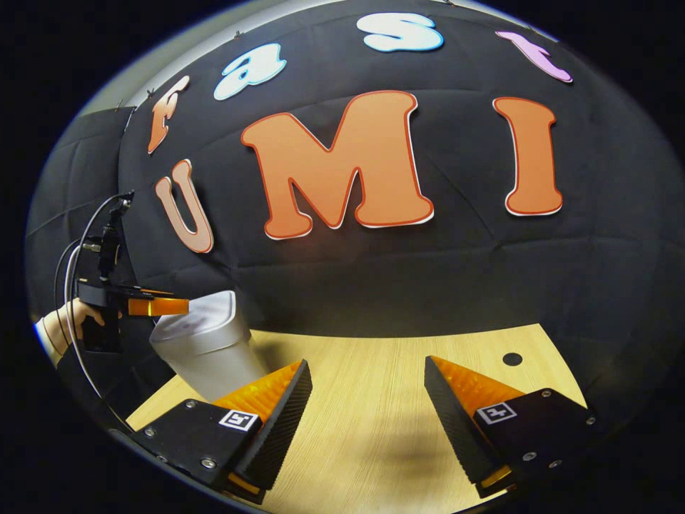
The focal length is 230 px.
Estimate depth: the surface at (x=362, y=258).
Answer: The depth of the surface at (x=362, y=258) is 56.1 centimeters.
How far does the camera sit from the pale wooden desktop at (x=372, y=400)?
Answer: As far as I can tell, the pale wooden desktop at (x=372, y=400) is 45.5 centimeters from the camera.
Where along the depth axis is the surface at (x=213, y=369), counting from the camera?
Answer: Seen from the camera, the surface at (x=213, y=369) lies at a depth of 38.3 centimeters.
Could you estimate how far the surface at (x=185, y=273) is from the camera?
Answer: The image puts the surface at (x=185, y=273) at a depth of 73.5 centimeters.
how far is the pale wooden desktop at (x=372, y=400) from the surface at (x=338, y=232) in real life
Answer: From the surface at (x=338, y=232) to the pale wooden desktop at (x=372, y=400) it is 47.4 centimeters.
depth from camera for the surface at (x=338, y=232)
Answer: The range from the camera to the surface at (x=338, y=232) is 54.3 centimeters.
ok so the surface at (x=179, y=338) and the surface at (x=464, y=252), which one is further away from the camera in this shot
Answer: Measured from the camera, the farther of the surface at (x=179, y=338) and the surface at (x=464, y=252) is the surface at (x=464, y=252).
Less than 68 centimeters between the lens and the surface at (x=409, y=401)?
Answer: yes
